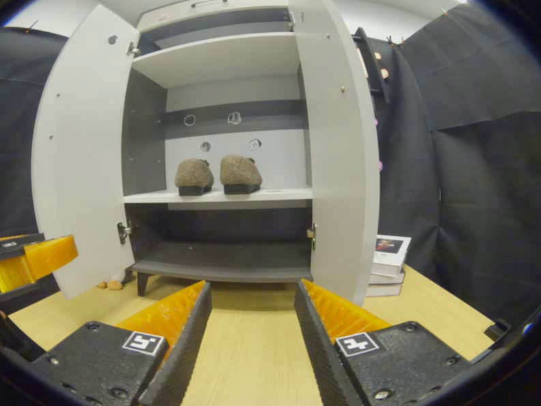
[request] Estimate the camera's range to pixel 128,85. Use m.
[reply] approximately 0.428 m
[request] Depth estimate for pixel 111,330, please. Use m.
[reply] approximately 0.061 m
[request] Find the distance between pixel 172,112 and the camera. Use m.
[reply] approximately 0.677 m
